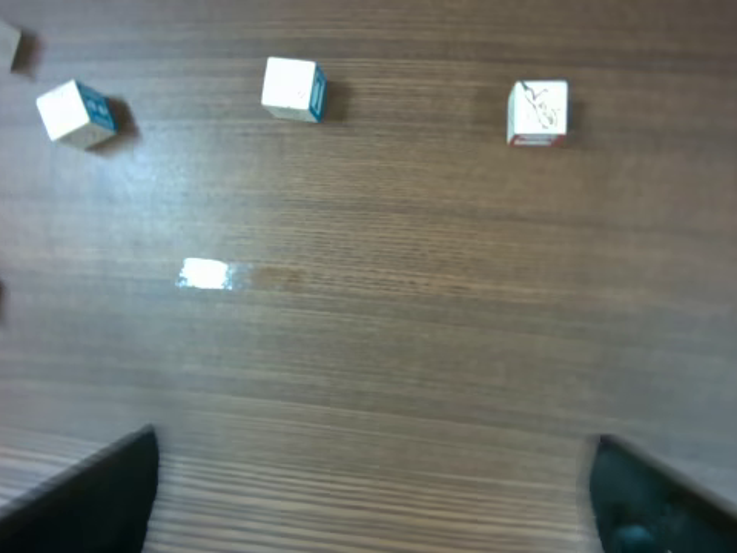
1. Estimate depth: the pale cube @ (538, 97). Give it in centimetres. A rough figure will do. Format: JSON
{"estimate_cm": 29}
2. For alignment with the pale cube @ (538, 97), what lateral step should the arm take, in centimetres? A rough figure will do. Format: JSON Positive means right.
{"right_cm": 9}
3. how much further forward from fingertips to the blue-faced cube @ (74, 106)
Give it in centimetres. A rough figure will do. Format: JSON
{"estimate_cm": 26}
4. Determine if the blue-faced cube @ (74, 106) is positioned left of the end effector. Format: JSON
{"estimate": true}
5. How far above or below the gripper's pointing line does the pale cube @ (538, 97) sit in the in-hand camera, in centimetres? A rough figure will do. Format: JSON Positive means up.
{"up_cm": 5}
6. In the wrist cam, what up/down offset separates the end effector's pointing axis from the blue-faced cube @ (74, 106), in centimetres? A rough figure will do. Format: JSON Positive means up.
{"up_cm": 4}
